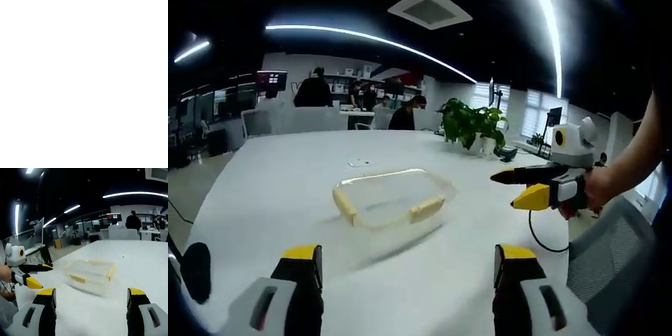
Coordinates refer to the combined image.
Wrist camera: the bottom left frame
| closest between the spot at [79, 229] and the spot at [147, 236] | The spot at [147, 236]. |
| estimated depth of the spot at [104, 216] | 14.9 ft. |
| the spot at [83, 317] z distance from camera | 0.5 ft. |
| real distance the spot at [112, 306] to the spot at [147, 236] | 9.6 ft. |
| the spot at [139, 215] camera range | 11.8 ft. |
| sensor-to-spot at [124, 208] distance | 13.2 ft. |
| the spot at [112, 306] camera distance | 0.5 ft. |
